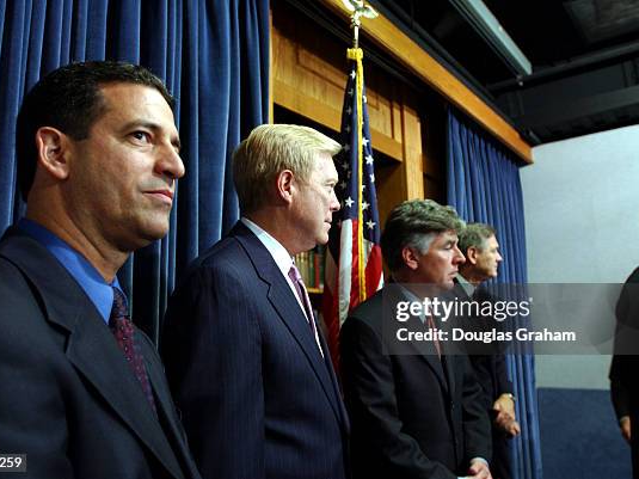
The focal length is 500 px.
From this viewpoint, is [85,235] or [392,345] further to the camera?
[392,345]

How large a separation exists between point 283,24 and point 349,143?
2.22 ft

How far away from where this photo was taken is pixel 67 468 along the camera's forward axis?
557 millimetres

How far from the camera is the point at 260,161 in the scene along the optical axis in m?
1.32

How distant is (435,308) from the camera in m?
1.79

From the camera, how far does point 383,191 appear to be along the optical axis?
3143 millimetres

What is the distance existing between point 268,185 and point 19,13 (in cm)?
74

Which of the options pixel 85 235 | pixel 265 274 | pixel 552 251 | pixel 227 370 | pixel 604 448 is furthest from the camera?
pixel 552 251

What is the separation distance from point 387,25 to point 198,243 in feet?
5.46

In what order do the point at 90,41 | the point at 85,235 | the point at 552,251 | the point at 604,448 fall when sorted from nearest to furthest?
the point at 85,235 < the point at 90,41 < the point at 604,448 < the point at 552,251

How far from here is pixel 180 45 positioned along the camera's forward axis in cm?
168

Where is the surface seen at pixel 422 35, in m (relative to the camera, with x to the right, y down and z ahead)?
(0.63, -1.25, 3.06)

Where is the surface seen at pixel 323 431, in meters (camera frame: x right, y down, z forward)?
(0.01, 0.42, 1.09)

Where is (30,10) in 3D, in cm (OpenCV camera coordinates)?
(-74, -58, 127)

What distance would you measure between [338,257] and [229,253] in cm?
98

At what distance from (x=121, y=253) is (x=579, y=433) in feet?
5.63

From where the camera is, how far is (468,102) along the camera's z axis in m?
3.44

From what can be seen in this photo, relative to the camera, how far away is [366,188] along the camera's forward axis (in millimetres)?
2261

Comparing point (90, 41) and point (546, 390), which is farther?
point (546, 390)

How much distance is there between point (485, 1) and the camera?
3.54m

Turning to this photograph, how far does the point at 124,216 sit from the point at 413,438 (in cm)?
108

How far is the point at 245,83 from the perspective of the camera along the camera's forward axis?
6.33 ft

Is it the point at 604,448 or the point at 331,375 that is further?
the point at 604,448
